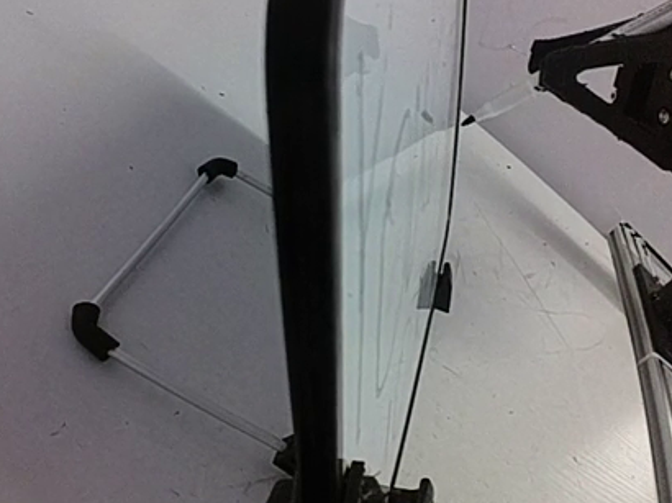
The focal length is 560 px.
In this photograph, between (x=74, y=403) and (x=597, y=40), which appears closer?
(x=74, y=403)

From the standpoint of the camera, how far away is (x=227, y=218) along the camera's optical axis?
1.024 ft

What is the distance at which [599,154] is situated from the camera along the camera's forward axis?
28.79 inches

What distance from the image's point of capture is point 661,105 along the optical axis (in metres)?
0.222

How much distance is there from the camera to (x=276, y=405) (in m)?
0.246

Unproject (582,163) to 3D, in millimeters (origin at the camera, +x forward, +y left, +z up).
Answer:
(727, -348, 121)

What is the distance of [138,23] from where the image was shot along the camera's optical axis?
403 mm

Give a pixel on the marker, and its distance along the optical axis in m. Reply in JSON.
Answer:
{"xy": [640, 23], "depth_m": 0.219}

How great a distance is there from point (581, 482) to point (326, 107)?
1.222 feet

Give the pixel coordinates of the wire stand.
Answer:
[151,243]

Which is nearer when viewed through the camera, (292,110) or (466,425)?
(292,110)

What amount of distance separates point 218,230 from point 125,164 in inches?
2.53

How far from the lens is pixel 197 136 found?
347 millimetres

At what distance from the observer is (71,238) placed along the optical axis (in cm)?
23.8

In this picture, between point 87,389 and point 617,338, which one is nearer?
point 87,389

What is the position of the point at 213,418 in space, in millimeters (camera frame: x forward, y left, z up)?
(222, 50, -70)

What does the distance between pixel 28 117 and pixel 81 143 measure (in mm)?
34

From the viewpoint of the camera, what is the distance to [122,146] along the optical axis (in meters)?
0.299

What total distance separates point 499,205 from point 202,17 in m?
0.355
